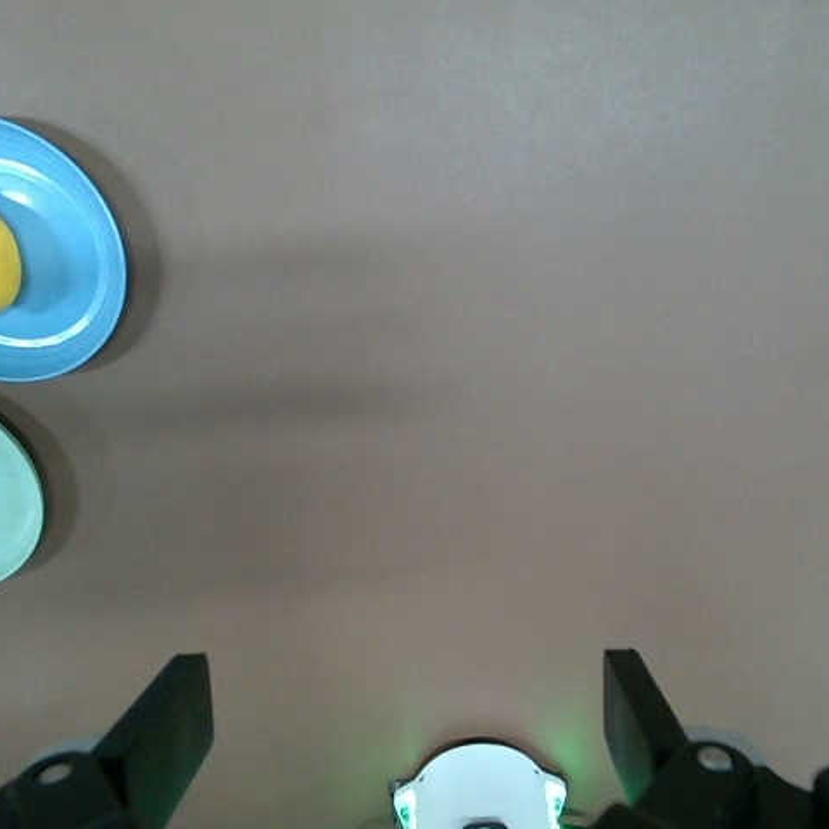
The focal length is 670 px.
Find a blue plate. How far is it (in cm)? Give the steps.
Location: (63, 315)
Edges: (11, 123), (11, 380)
Span in pixels = 380 − 123 = 257 px
Actual span ≈ 19.5 cm
Distance = focal length × actual span ÷ span in pixels = 670 × 19.5 ÷ 257 = 50.8 cm
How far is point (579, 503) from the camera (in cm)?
61.2
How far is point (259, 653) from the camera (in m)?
0.661
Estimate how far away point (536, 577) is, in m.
0.639
